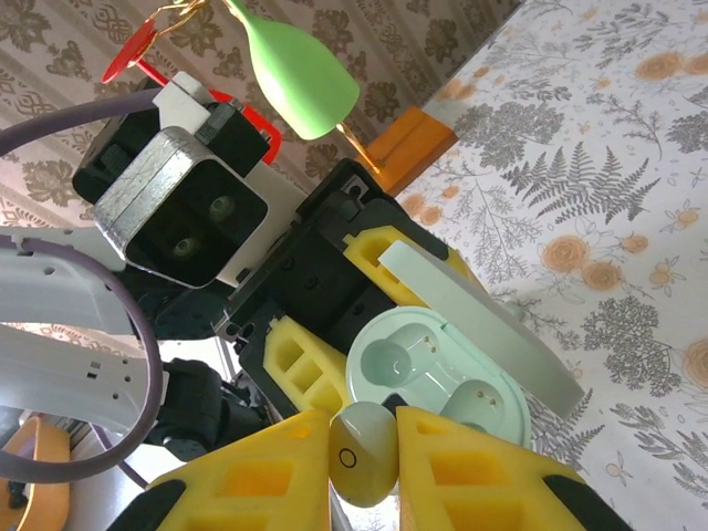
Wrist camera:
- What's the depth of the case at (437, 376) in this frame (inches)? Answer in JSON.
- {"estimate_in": 4.9}
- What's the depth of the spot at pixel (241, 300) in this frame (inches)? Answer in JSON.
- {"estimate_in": 6.9}
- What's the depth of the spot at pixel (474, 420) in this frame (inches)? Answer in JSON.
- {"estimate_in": 4.7}
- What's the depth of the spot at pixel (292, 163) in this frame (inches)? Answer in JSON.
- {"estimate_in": 28.1}
